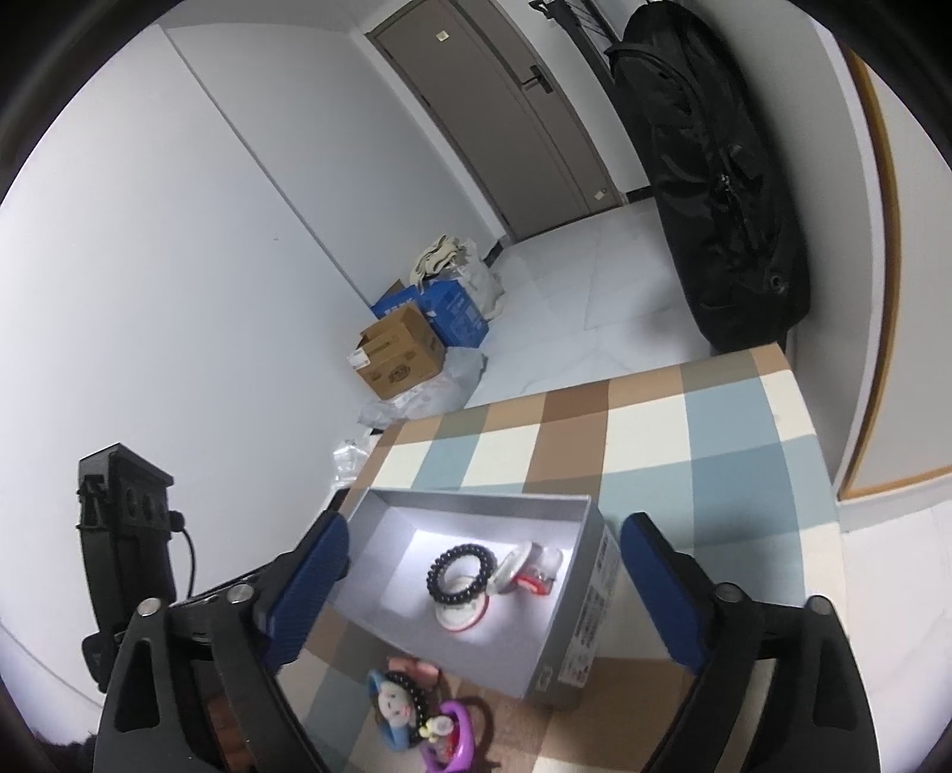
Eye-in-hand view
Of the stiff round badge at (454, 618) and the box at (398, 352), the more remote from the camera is the box.
